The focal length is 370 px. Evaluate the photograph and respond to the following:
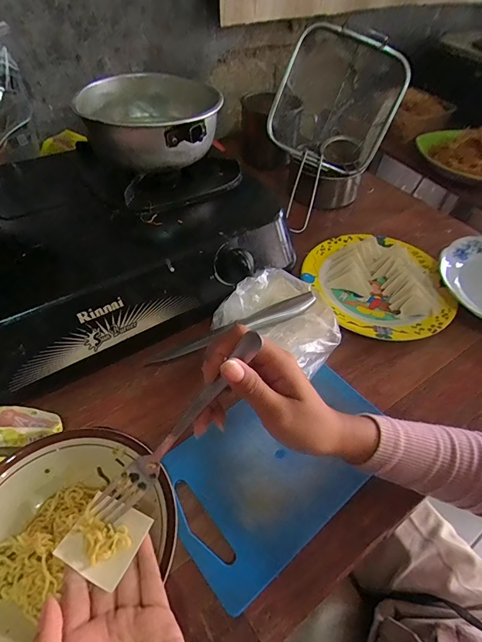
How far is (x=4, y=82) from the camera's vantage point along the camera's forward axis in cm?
54.3

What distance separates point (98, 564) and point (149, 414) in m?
0.18

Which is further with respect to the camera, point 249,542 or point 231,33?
point 231,33

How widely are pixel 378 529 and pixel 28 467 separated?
32.7 cm

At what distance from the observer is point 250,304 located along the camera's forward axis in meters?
0.46

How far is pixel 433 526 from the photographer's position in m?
0.43

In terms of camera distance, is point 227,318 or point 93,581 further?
point 227,318

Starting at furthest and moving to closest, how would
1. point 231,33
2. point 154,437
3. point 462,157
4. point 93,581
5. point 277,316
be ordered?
point 462,157, point 231,33, point 277,316, point 154,437, point 93,581

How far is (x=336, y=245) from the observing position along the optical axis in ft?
1.99

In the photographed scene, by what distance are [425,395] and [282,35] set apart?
0.82m

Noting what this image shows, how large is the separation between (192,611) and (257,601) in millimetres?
53

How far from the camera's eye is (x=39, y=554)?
29.4 cm

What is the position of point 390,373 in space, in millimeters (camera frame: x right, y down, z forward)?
(189, 66, 472)

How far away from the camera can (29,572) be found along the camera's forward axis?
28.9cm

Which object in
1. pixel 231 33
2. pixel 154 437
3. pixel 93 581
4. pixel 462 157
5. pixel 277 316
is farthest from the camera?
pixel 462 157

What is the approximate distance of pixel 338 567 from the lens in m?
0.33

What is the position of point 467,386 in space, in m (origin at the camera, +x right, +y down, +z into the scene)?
(0.288, 0.083, 0.473)

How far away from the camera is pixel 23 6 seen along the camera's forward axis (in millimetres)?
565

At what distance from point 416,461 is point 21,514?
13.42 inches

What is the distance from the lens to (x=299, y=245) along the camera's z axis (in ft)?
2.43

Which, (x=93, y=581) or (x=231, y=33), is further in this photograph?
(x=231, y=33)

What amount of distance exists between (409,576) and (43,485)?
15.27 inches

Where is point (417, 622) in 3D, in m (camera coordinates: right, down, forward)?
(0.177, 0.302, 0.372)
